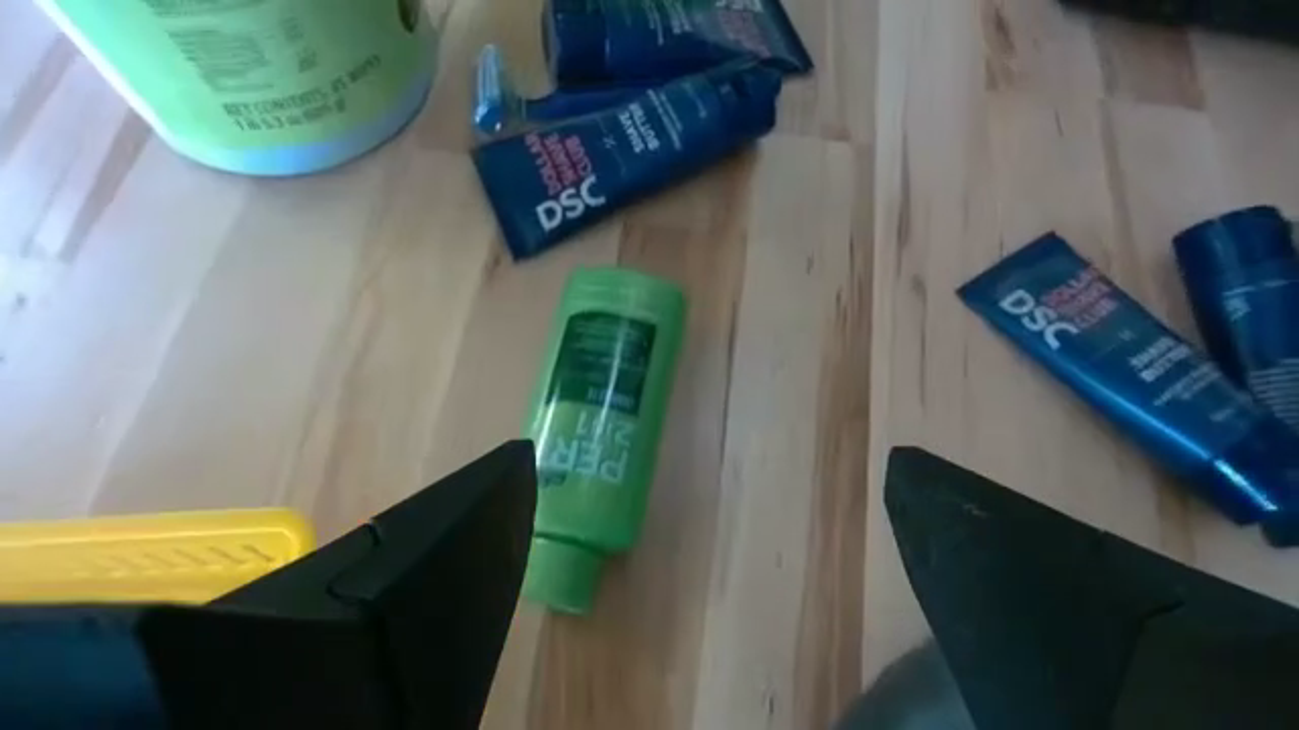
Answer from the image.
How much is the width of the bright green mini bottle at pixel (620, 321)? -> 3.6 cm
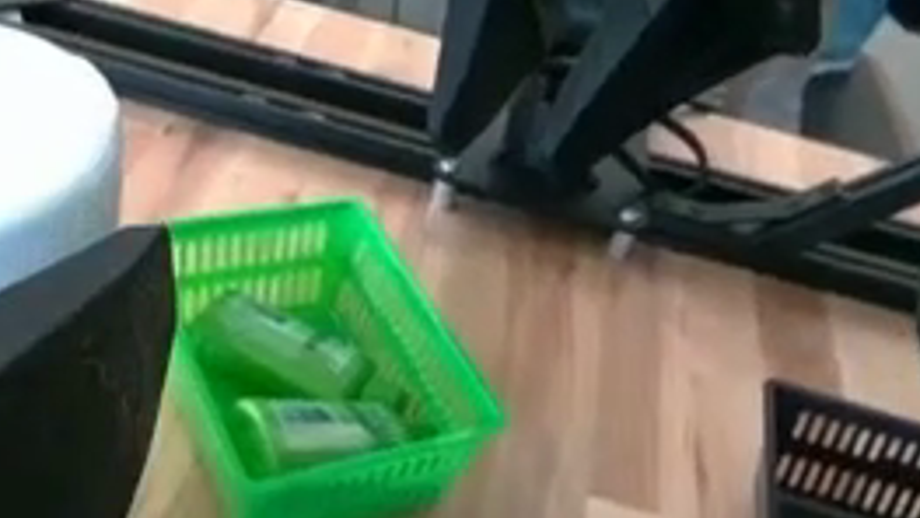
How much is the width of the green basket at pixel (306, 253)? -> 11.8 cm
